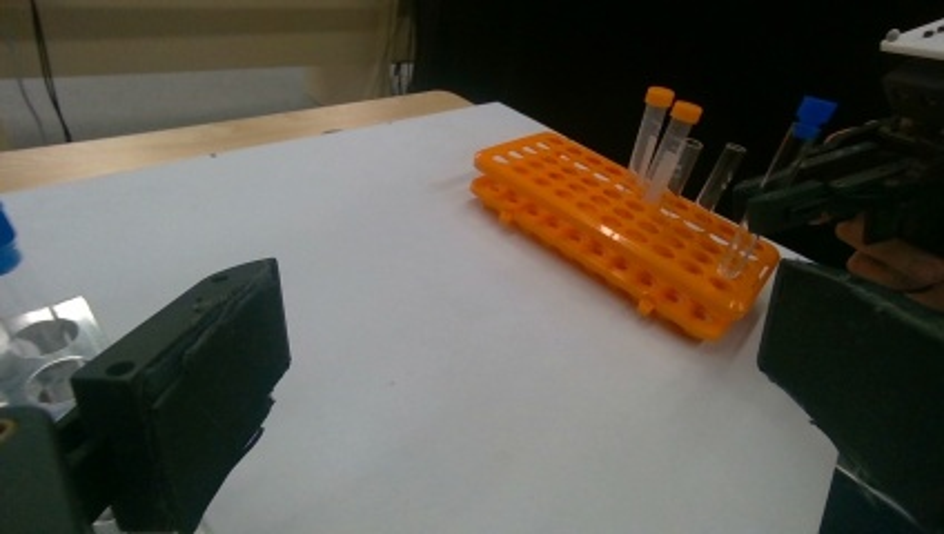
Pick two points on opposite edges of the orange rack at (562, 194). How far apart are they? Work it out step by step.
Physical size ≈ 23.8 cm
Edges: (475, 161), (754, 301)
Size in pixels = √((754 − 475)² + (301 − 161)²) = 312 px
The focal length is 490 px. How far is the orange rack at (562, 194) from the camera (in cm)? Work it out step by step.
Depth = focal length × physical size ÷ size in pixels = 490 × 23.8 ÷ 312 = 37.4 cm
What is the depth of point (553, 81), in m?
1.294
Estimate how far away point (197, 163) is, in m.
0.406
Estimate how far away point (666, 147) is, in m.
0.388
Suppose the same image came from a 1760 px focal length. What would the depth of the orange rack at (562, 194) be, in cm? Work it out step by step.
Depth = focal length × physical size ÷ size in pixels = 1760 × 23.8 ÷ 312 = 134.3 cm
